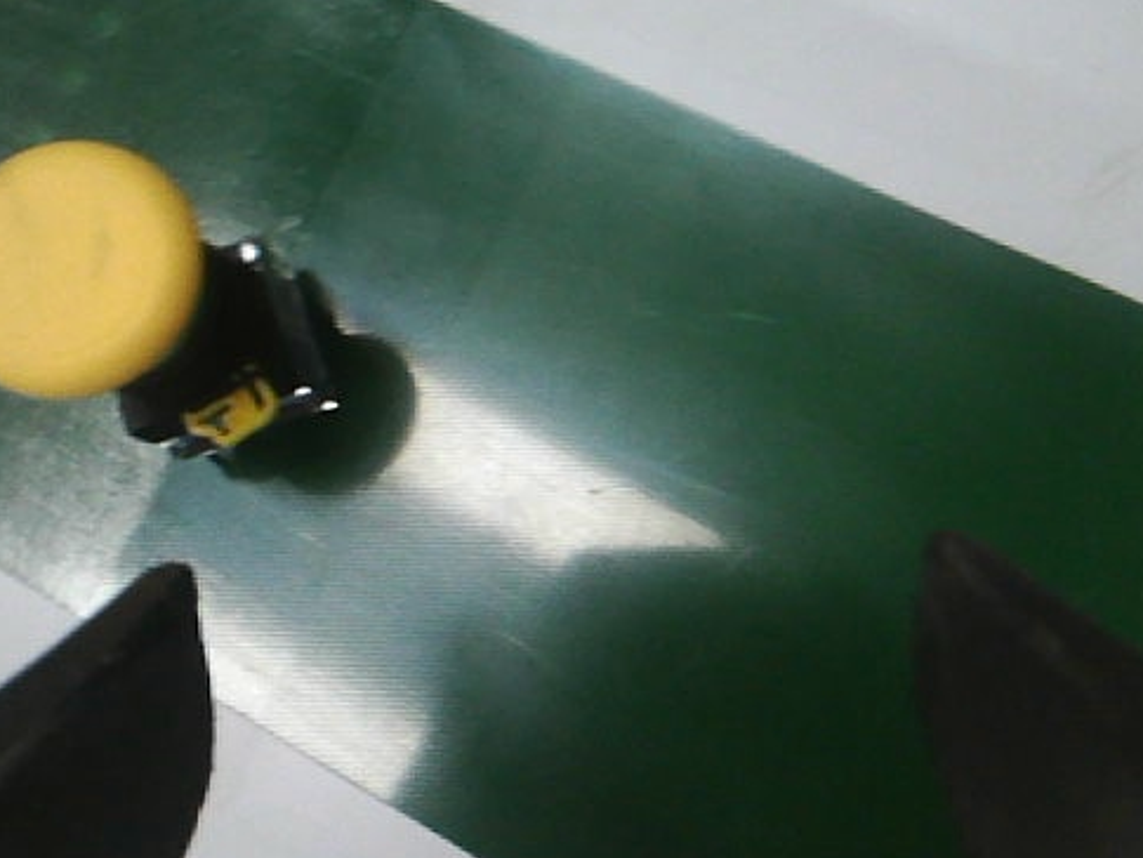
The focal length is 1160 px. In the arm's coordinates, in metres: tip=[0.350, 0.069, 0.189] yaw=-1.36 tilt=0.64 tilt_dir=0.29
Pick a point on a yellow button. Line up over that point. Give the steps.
Yellow button: pixel (71, 258)
Where the gripper would land: (609, 649)
Error right in the picture ≈ -0.066 m
Error up in the picture ≈ 0.051 m
Picture right, in the arm's axes = (cos(yaw), sin(yaw)) = (cos(-1.36), sin(-1.36)) = (0.209, -0.978)
Picture up, in the arm's axes = (-sin(yaw), cos(yaw)) = (0.978, 0.209)
Move = error right × picture right + error up × picture up = -0.066 × (0.209, -0.978) + 0.051 × (0.978, 0.209) = (0.036, 0.075) m
Target = tip + move = (0.350, 0.069) + (0.036, 0.075) = (0.386, 0.144) m
Length of the move = √(0.036² + 0.075²) = 0.083 m
Already lined up (within 0.02 m)? 0.083 ≥ 0.02, so no
